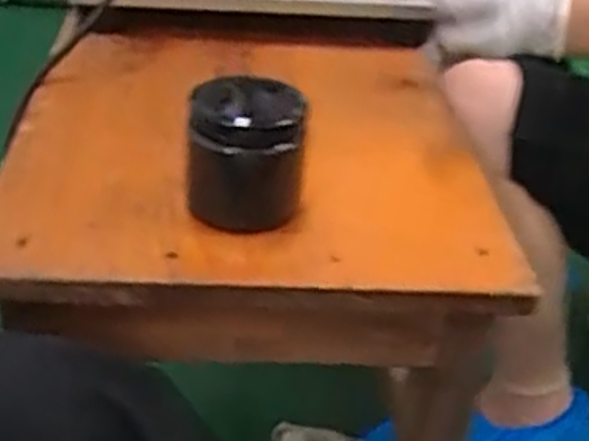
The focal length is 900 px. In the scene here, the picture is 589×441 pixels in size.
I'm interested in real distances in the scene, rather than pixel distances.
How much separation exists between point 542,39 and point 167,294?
0.340 metres

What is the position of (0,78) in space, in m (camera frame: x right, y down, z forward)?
(-0.685, -0.329, 2.083)

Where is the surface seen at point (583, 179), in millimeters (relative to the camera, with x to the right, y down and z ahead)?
(250, -35, 791)

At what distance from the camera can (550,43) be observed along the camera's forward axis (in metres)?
0.638

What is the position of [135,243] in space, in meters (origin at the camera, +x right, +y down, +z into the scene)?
(-0.084, 0.012, 0.473)

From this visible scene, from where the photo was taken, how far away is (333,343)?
494mm

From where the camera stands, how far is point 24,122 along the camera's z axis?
1.928 feet

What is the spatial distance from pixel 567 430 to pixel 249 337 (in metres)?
0.618

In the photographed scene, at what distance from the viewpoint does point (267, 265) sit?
472mm

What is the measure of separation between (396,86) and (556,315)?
0.314 meters

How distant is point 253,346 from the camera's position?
0.500 metres

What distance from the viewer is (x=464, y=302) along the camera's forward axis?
0.472m

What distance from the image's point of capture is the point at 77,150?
57.3 cm

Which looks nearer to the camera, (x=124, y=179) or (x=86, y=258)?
(x=86, y=258)

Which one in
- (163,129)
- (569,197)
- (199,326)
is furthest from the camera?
(569,197)

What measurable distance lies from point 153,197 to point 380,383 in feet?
1.628

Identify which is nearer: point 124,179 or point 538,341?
point 124,179

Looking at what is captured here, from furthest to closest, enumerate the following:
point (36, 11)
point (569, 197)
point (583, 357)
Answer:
point (36, 11)
point (583, 357)
point (569, 197)

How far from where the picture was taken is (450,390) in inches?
20.44

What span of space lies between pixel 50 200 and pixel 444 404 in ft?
0.847

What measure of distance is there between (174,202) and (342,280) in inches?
4.57

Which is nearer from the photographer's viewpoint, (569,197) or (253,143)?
(253,143)

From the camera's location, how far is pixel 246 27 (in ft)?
2.385
